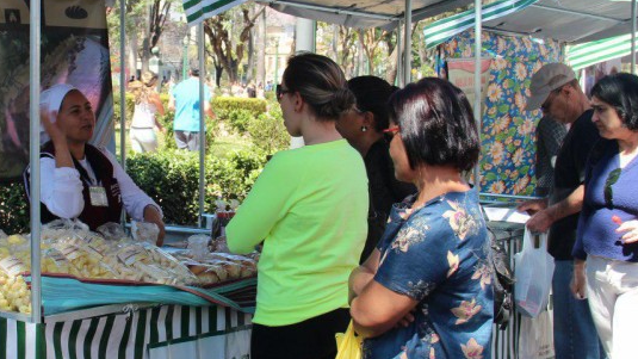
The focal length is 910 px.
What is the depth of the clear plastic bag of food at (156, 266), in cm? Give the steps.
Endpoints: (117, 258), (188, 268)
Physical size ≈ 31.1 cm
Size in the image = sqrt((188 - 117)^2 + (268 - 258)^2) = 72 px
Distance from the camera = focal length * physical size / size in the image = 910 * 31.1 / 72 = 393.1 cm
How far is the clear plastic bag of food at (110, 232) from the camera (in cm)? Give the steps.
Endpoints: (96, 231), (128, 234)
Physical size ≈ 16.5 cm
Size in the image = sqrt((128 - 96)^2 + (234 - 231)^2) = 32 px
Distance from the camera = focal length * physical size / size in the image = 910 * 16.5 / 32 = 469.2 cm
